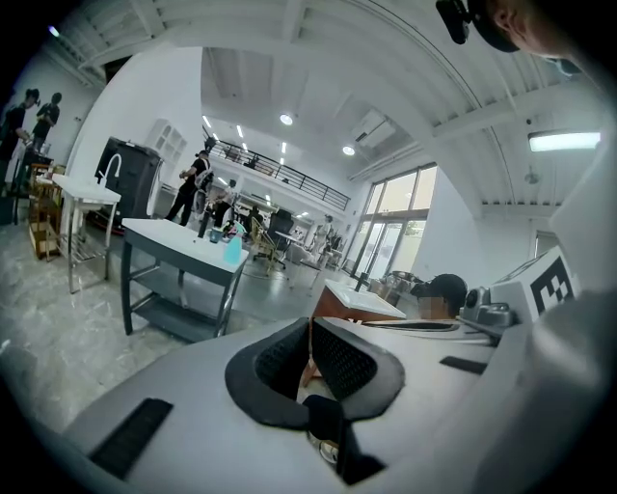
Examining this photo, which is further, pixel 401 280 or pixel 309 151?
pixel 309 151

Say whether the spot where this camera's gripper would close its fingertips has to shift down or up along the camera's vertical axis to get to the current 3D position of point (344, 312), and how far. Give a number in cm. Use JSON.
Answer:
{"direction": "down", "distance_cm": 34.0}

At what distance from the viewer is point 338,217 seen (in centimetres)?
654.6

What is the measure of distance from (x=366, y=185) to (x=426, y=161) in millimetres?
2979

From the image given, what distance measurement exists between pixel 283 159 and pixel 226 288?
22.148ft

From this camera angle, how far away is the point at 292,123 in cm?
480.4

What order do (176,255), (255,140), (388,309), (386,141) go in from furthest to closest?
(255,140)
(386,141)
(388,309)
(176,255)

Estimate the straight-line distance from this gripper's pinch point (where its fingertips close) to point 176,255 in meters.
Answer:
0.75

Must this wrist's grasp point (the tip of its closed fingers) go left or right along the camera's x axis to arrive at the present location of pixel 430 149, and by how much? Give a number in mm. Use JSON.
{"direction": "right", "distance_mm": 1485}

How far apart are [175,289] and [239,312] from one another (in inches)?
20.31

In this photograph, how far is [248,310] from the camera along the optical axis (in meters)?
1.13

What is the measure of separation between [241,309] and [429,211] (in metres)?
4.23

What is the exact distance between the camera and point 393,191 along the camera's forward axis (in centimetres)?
481.5

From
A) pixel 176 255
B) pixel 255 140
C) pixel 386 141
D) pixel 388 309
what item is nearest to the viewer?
pixel 176 255

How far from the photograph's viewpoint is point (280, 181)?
19.083 feet

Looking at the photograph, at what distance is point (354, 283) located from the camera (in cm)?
451.9

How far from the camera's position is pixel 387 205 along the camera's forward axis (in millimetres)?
4970

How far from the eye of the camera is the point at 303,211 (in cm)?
641.5

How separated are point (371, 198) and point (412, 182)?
6.791 ft

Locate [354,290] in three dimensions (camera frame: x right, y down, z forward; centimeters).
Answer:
(38.7, 38.3, 118.8)

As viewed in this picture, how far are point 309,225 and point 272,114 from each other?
4.90 metres

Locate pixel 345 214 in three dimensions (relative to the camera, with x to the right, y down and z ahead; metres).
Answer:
(1.700, -1.474, 6.591)

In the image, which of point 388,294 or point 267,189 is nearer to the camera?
point 388,294

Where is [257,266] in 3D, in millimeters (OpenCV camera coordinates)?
(-862, 346, 2359)

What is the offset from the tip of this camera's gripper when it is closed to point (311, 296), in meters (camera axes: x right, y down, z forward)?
(0.031, 0.674, 1.919)

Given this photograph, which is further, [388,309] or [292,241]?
[292,241]

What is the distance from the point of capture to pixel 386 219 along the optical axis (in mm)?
4732
